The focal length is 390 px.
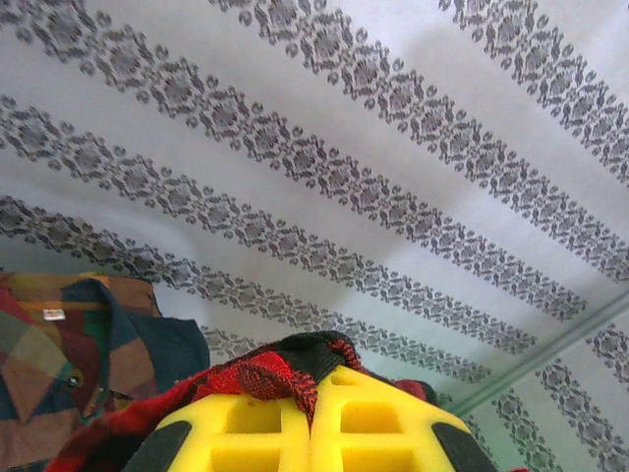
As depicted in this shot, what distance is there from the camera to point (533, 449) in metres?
0.856

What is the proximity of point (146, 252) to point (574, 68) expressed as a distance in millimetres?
648

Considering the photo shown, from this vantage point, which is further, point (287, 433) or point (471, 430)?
point (471, 430)

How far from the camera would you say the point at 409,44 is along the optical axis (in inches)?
17.90

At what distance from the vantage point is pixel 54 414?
40.0 centimetres

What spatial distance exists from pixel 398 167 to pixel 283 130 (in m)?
0.177

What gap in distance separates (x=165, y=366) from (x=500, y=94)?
56.1 cm

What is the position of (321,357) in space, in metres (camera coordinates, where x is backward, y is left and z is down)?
(-0.086, -0.003, 0.026)

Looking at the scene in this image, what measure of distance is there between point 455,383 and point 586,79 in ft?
2.420

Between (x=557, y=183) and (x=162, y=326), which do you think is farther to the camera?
(x=557, y=183)

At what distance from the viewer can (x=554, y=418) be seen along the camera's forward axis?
84.2 cm

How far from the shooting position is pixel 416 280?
2.344 feet

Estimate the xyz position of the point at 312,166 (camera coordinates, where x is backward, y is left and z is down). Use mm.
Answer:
(-537, -6, -100)

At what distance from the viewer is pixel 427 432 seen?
61 millimetres

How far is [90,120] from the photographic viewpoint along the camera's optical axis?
45.3cm

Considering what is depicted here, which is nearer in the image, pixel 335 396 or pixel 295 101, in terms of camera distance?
pixel 335 396

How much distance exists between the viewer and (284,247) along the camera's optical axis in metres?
0.618
